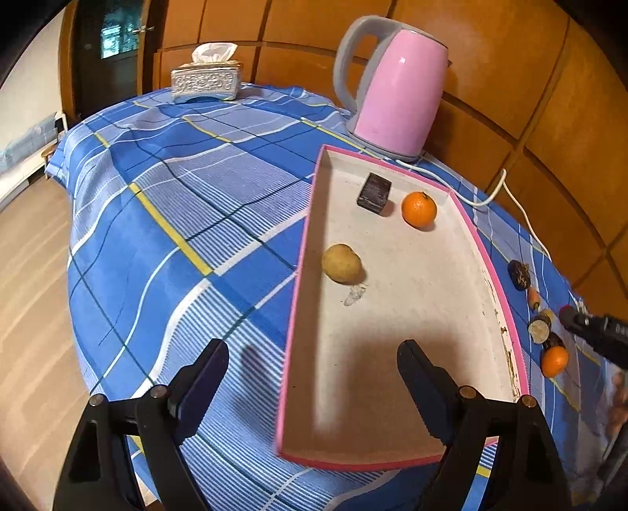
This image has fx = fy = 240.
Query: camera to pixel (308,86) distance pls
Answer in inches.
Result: The camera is 21.0 inches from pixel (308,86).
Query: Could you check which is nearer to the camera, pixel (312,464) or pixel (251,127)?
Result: Pixel (312,464) is the nearer one.
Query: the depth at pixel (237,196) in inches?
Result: Close to 8.4 inches.
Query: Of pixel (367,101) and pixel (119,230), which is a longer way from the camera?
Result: It's pixel (367,101).
